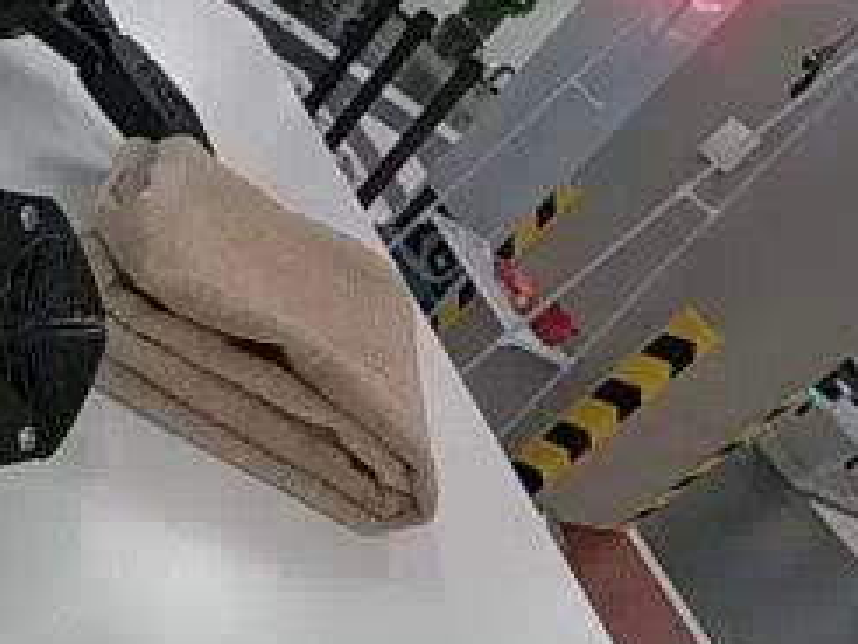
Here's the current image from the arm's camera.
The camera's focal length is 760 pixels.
is the towel thinner than 10 cm across
Write 1 for yes and 0 for no.
=> 0
what is distance of the towel to the camera
Give it in cm. Number only.
=> 30.7
